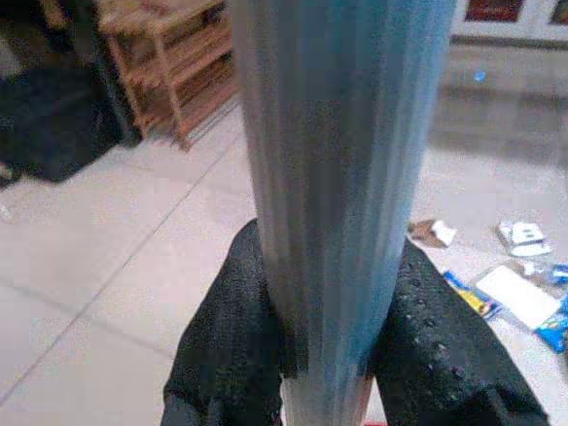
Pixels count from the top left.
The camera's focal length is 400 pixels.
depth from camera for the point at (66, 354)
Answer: around 91.1 cm
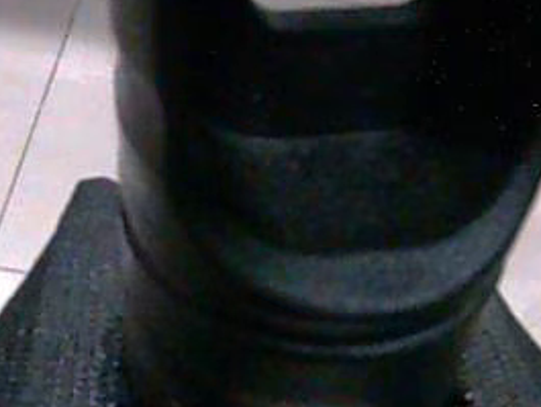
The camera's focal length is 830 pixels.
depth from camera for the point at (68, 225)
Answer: around 7.9 cm
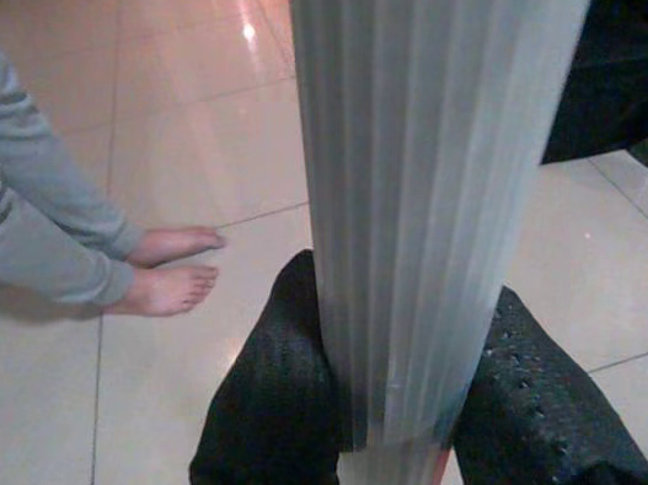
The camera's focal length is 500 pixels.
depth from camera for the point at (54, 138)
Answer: around 84.8 cm
